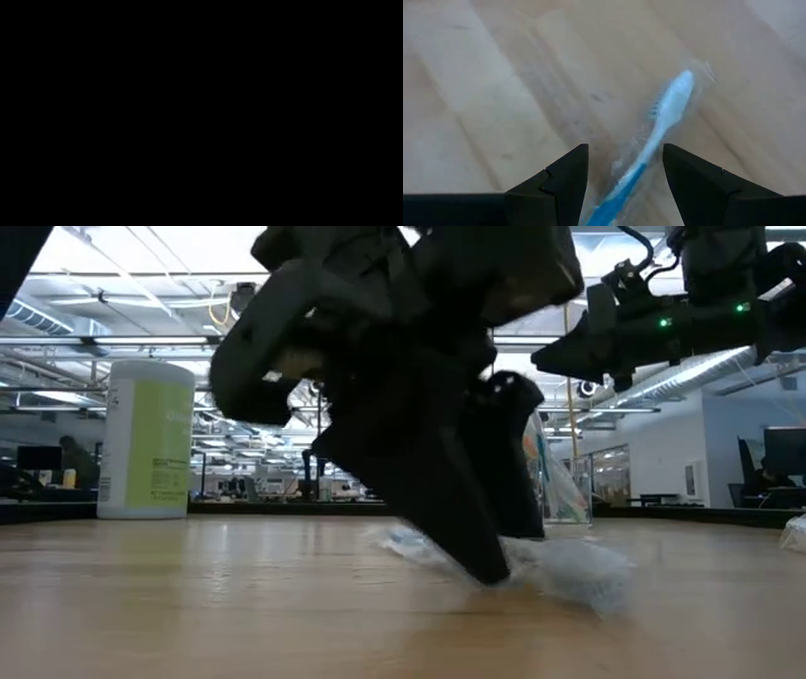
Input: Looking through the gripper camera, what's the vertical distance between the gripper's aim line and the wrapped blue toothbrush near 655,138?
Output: up 0.2 in
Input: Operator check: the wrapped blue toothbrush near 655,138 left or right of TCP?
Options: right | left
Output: right
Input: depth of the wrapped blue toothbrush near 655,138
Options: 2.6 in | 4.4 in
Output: 4.4 in
